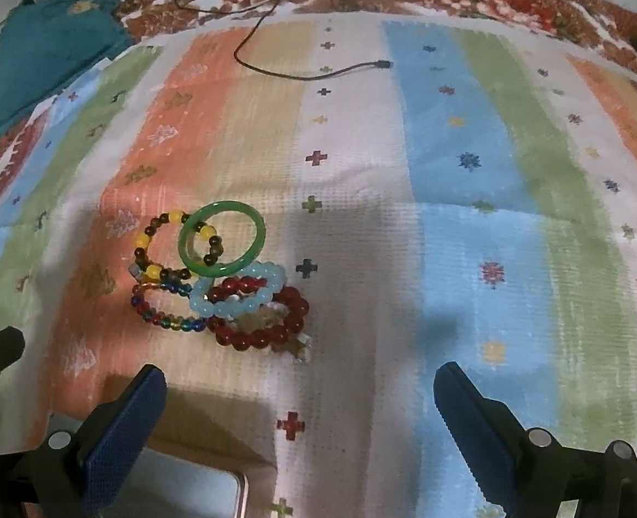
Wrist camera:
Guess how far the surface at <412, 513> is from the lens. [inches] Around 6.2 inches
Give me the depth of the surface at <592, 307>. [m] Around 0.209 metres
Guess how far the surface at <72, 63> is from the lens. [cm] Around 48.6 centimetres
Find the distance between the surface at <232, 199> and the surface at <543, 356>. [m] Around 0.285 metres
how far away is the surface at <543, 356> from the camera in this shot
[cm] Around 19.9 centimetres
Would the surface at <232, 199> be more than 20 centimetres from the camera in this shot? Yes
